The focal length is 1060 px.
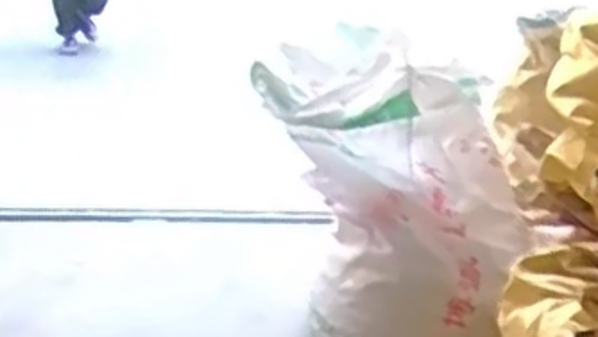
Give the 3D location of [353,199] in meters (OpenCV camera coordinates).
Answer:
(0.101, 0.057, 1.956)

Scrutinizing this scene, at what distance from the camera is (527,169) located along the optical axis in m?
2.143

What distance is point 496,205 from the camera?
181.3 centimetres

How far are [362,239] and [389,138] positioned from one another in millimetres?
228

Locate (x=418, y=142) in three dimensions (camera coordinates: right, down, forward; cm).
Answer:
(19.3, -4.2, 171.6)

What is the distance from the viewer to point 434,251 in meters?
1.782

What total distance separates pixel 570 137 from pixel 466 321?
0.357 m

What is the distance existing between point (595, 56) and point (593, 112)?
0.213 meters

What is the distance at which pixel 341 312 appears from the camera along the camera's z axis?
196.3cm

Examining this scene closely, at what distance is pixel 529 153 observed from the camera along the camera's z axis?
2151 millimetres

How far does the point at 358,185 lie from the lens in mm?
1929

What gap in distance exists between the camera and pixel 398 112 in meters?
1.705

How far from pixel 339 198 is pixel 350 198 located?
2.2 cm

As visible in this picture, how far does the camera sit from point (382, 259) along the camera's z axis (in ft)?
6.179

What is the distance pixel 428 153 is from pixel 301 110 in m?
0.238

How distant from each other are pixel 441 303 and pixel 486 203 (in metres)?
0.187

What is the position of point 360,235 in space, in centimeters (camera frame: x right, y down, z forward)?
(11.3, 12.2, 194.9)

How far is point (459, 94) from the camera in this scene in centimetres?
177.4
